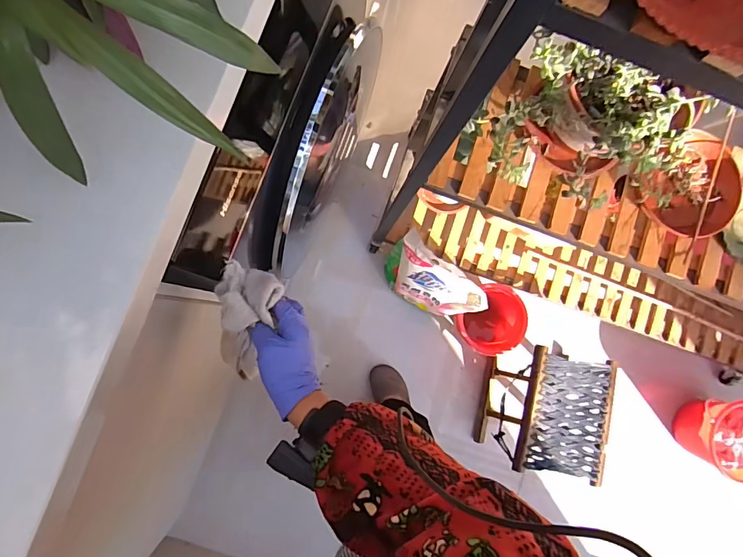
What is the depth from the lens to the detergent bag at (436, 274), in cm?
110.4
